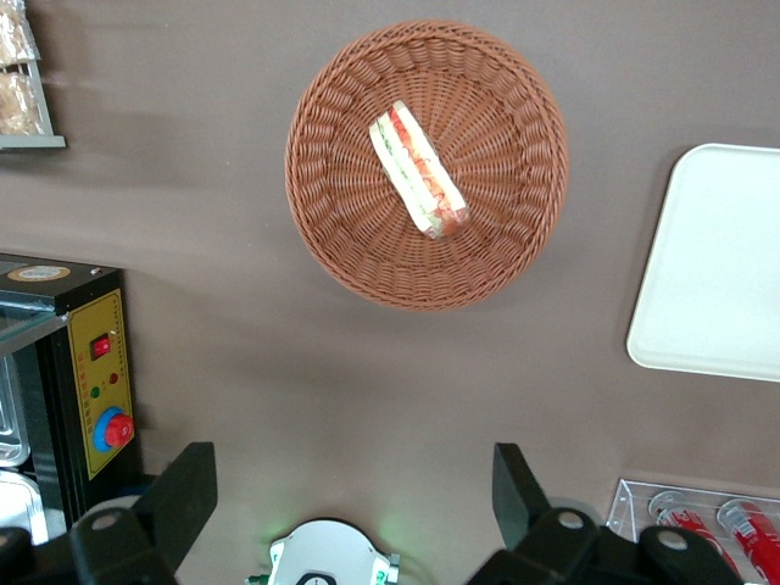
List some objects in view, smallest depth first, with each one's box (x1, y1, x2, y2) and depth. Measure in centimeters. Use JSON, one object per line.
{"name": "wrapped food package", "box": [369, 101, 469, 239], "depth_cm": 43.2}
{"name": "brown wicker basket", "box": [285, 21, 568, 311], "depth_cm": 50.8}
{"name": "gray rack", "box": [0, 61, 66, 151], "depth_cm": 54.4}
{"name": "white rectangular tray", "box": [626, 144, 780, 381], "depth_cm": 55.9}
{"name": "black yellow machine", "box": [0, 255, 144, 544], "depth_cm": 56.6}
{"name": "red soda can", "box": [717, 498, 780, 585], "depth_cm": 61.5}
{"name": "red soda can", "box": [648, 490, 740, 575], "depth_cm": 63.4}
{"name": "clear plastic container", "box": [607, 479, 780, 585], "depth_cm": 66.4}

